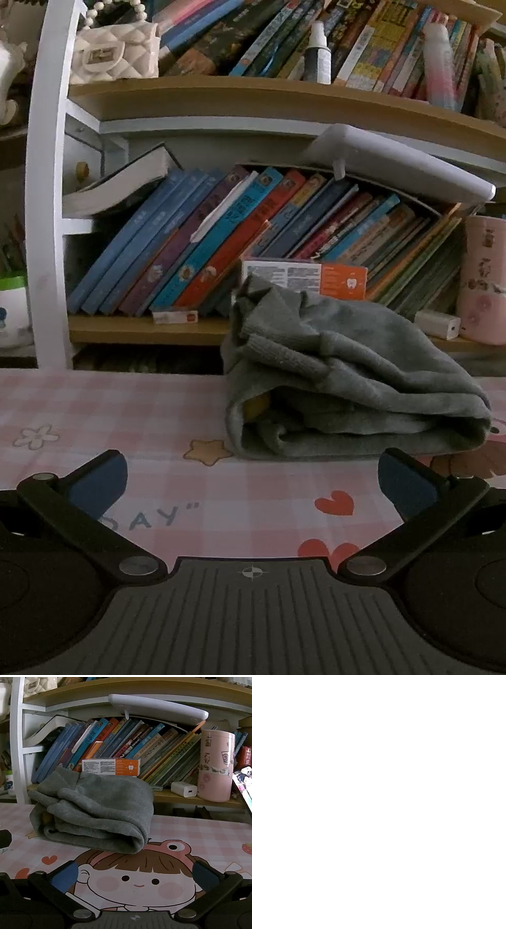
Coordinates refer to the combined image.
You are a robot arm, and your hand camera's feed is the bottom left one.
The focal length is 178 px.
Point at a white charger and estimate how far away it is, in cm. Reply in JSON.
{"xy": [184, 790], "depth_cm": 39.2}
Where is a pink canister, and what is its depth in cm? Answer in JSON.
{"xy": [215, 766], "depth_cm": 34.6}
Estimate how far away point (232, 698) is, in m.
0.326
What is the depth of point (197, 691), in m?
0.339
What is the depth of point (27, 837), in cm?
29.4
